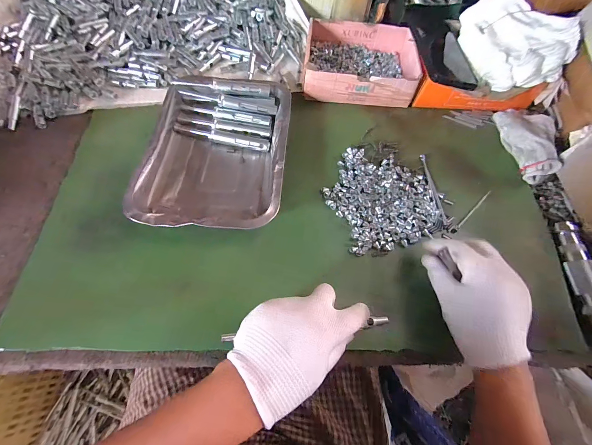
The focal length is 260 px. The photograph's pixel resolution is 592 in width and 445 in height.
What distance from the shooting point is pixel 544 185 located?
0.370 m

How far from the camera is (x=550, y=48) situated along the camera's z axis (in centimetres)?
33.4

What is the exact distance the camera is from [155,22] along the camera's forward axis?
1.525 ft

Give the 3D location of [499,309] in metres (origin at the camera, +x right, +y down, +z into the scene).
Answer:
(0.181, 0.078, 0.233)

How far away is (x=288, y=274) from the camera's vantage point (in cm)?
32.0

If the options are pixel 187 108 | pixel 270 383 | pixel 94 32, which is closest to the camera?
pixel 270 383

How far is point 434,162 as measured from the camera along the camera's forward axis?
0.387m

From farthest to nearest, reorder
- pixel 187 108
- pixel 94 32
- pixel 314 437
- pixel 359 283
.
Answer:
pixel 94 32 → pixel 187 108 → pixel 314 437 → pixel 359 283

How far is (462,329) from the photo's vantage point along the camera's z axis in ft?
0.830

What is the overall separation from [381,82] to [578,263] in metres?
0.336

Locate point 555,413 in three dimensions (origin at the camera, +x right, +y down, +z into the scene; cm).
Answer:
(39.1, 28.7, 39.2)

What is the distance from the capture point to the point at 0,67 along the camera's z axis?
1.355 feet

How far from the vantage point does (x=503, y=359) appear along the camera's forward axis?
0.228 m

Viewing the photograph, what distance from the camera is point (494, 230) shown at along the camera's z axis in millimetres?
346

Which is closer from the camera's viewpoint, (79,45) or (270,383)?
(270,383)

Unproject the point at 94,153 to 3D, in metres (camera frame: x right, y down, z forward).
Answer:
(-0.287, -0.098, 0.371)

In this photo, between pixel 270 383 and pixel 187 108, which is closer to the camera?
pixel 270 383

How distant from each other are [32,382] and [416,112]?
101.3 centimetres

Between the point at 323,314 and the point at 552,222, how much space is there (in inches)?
13.17

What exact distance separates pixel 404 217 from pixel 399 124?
0.545 feet

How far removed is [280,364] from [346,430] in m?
0.220

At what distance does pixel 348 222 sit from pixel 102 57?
47.7 centimetres

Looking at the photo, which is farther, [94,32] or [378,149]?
[94,32]
